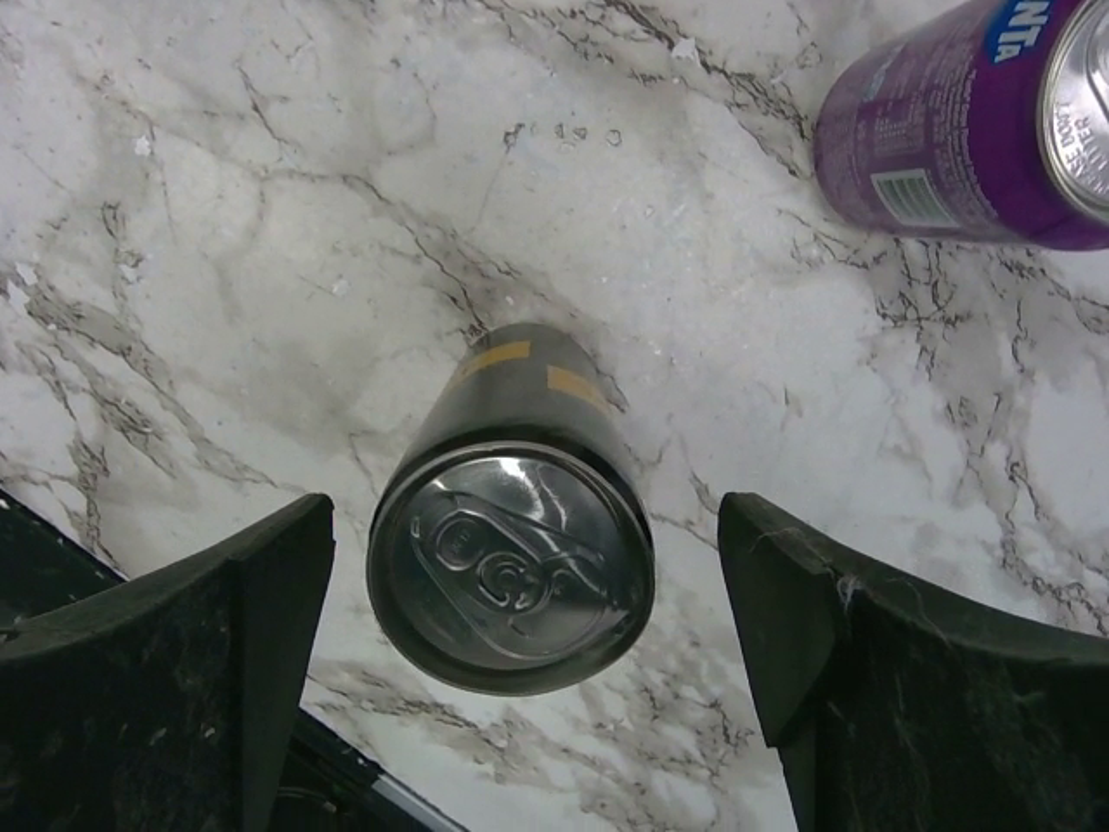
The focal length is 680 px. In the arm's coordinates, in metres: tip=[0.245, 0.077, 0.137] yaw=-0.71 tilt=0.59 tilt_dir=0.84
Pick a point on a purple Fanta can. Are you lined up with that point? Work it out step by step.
Purple Fanta can: at (964, 130)
Spot straight below the gripper: (526, 502)
Error right in the picture ≈ 0.099 m
Error up in the picture ≈ 0.078 m
Picture right, in the arm's axes = (cos(yaw), sin(yaw)) = (cos(-0.71), sin(-0.71)) = (0.758, -0.652)
Picture up, in the arm's axes = (-sin(yaw), cos(yaw)) = (0.652, 0.758)
Move = error right × picture right + error up × picture up = 0.099 × (0.758, -0.652) + 0.078 × (0.652, 0.758) = (0.126, -0.005) m
New position = tip + move = (0.245, 0.077) + (0.126, -0.005) = (0.371, 0.072) m
Distance to move = √(0.126² + (-0.005)²) = 0.126 m
Lined up (within 0.02 m)? 0.126 ≥ 0.02, so no
